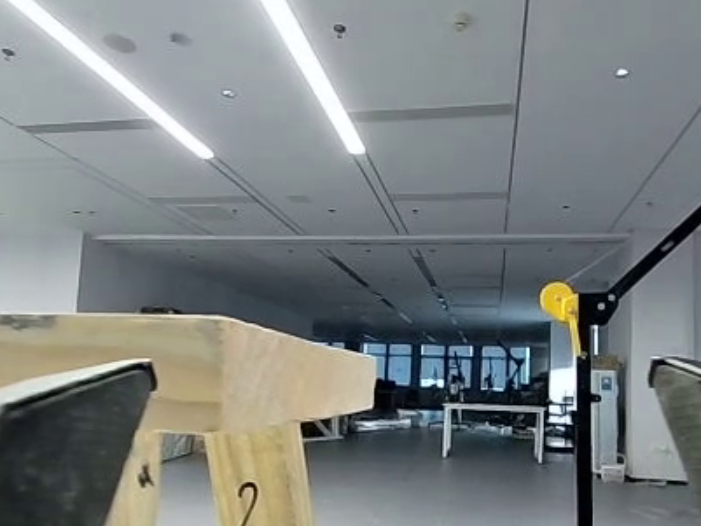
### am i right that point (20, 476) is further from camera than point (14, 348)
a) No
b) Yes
a) No

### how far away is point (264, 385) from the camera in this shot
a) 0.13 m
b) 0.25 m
a) 0.13 m

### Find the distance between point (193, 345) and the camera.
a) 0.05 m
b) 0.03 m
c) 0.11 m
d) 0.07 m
c) 0.11 m

